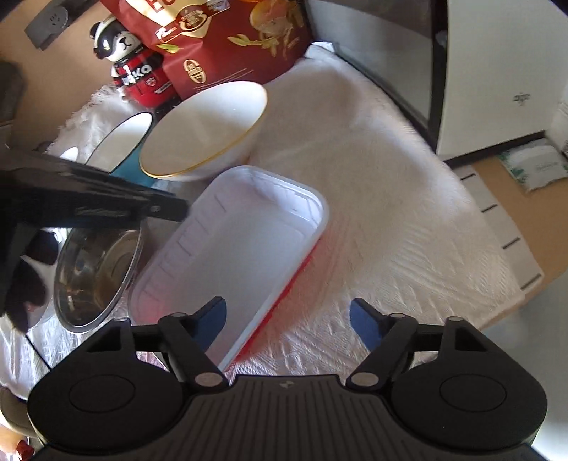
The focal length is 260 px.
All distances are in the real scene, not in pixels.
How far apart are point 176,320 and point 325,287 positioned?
0.126 m

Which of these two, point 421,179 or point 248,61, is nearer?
point 421,179

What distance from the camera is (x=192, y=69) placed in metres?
0.320

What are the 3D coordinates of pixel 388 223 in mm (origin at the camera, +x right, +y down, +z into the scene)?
(83, -13, 202)

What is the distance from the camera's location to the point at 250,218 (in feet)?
0.801

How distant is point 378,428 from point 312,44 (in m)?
0.488

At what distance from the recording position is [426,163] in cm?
19.6

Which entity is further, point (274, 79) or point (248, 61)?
point (274, 79)

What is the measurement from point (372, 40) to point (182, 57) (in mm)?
266

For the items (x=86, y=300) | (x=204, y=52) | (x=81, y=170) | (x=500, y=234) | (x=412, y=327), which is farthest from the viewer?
(x=204, y=52)

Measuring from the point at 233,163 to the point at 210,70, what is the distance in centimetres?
21.2

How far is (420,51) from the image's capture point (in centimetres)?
14.2

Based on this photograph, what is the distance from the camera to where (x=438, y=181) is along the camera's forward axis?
7.49 inches

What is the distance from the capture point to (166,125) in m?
0.277

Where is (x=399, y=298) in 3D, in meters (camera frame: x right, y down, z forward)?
(0.081, 0.042, 0.174)

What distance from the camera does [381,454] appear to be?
3.3 centimetres

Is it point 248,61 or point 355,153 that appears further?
point 248,61

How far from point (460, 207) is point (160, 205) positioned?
0.228 meters

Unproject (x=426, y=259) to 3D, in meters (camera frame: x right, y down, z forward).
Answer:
(0.106, 0.015, 0.179)

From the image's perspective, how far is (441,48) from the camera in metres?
0.115

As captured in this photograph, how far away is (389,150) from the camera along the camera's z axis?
0.229 m

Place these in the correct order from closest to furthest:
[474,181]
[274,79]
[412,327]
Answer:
1. [412,327]
2. [474,181]
3. [274,79]

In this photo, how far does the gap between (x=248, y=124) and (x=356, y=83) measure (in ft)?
0.424
